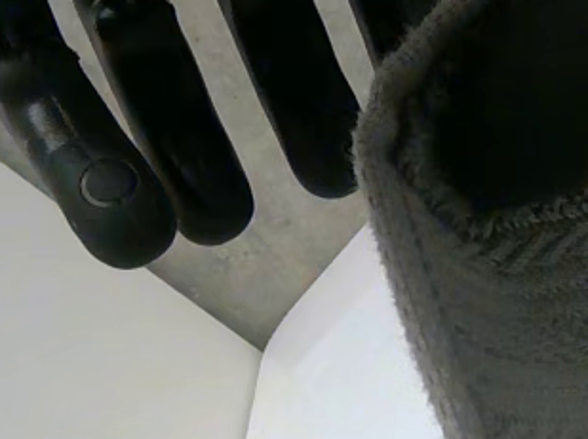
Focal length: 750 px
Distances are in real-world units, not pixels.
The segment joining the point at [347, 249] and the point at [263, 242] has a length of 8.1cm.
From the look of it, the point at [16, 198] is 65.4cm from the camera.
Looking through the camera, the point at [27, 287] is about 56.4cm away.
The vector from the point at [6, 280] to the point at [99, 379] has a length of 10.2cm.
